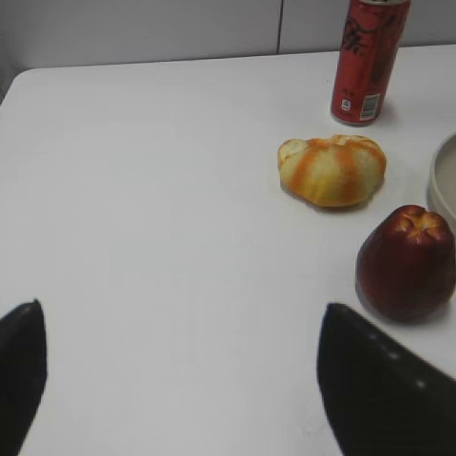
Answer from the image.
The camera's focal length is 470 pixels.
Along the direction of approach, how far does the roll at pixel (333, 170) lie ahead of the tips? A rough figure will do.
Still 31 cm.
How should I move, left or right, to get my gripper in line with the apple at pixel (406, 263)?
The answer is right.
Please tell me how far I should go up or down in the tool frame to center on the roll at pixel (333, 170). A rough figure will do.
In the tool frame, the vertical correction needed to align with the roll at pixel (333, 170) is 4 cm down.
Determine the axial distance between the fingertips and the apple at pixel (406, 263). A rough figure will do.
Around 19 cm to go.
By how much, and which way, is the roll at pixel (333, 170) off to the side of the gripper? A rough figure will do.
About 14 cm to the right, I think.
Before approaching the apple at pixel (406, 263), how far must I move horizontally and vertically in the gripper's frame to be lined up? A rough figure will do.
It's 16 cm to the right and 8 cm down in the gripper's frame.
